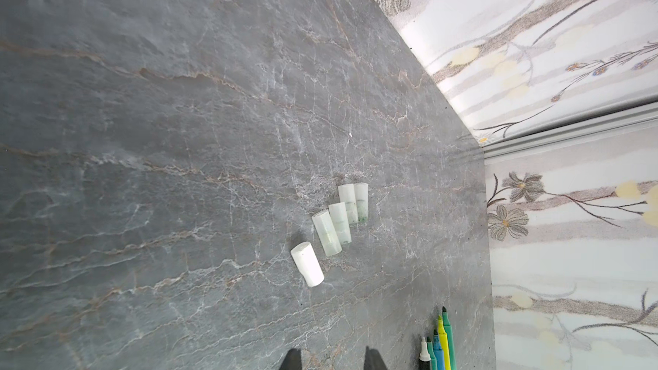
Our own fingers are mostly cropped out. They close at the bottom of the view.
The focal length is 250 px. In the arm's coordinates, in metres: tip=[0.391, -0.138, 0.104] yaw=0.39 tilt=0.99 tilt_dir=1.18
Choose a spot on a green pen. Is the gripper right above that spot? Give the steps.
Green pen: at (446, 321)
Where the gripper would land: (333, 361)
Error right in the picture ≈ 0.346 m
Error up in the picture ≈ -0.049 m (measured in the arm's xy plane; from this camera angle, the point appears above the landing spot)
Picture right, in the arm's axes = (cos(yaw), sin(yaw)) = (cos(0.39), sin(0.39)) = (0.925, 0.380)
Picture up, in the arm's axes = (-sin(yaw), cos(yaw)) = (-0.380, 0.925)
Move = error right × picture right + error up × picture up = 0.346 × (0.925, 0.380) + (-0.049) × (-0.380, 0.925) = (0.339, 0.086) m
Goal = tip + move = (0.391, -0.138) + (0.339, 0.086) = (0.730, -0.052) m
Length of the move = √(0.339² + 0.086²) = 0.350 m
Lined up (within 0.02 m)? 0.350 ≥ 0.02, so no
